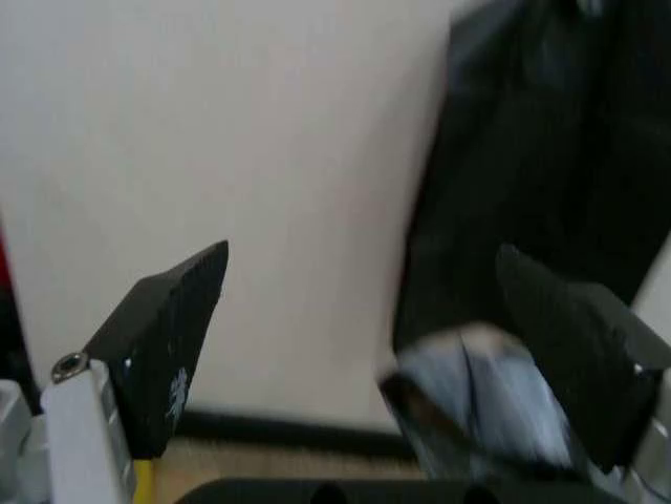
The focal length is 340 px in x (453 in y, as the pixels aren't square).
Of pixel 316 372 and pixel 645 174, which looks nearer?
pixel 645 174

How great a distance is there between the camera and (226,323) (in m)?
0.459

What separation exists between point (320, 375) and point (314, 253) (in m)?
0.156

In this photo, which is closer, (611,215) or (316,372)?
(611,215)

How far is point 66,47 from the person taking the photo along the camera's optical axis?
1.080 ft

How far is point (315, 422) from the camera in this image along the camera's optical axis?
1.780 ft

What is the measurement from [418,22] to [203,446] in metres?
0.516

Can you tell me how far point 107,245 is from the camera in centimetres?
40.6

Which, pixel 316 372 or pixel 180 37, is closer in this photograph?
pixel 180 37

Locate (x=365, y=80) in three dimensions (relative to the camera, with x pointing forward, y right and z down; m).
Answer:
(0.357, 0.034, -0.137)

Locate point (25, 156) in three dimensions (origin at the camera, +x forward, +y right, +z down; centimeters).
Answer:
(36.4, -33.3, -7.8)

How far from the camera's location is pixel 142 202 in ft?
1.278

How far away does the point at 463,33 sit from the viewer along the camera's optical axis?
0.962 ft

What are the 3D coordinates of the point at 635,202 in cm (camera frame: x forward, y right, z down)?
(36.0, 32.3, -4.1)

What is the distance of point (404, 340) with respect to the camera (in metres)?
0.408

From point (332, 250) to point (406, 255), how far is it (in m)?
0.099

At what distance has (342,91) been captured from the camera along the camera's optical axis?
14.18 inches

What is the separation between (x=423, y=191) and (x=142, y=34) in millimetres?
300

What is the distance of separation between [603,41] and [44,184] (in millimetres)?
594

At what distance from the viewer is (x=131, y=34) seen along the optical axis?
329 millimetres

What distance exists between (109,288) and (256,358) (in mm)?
200
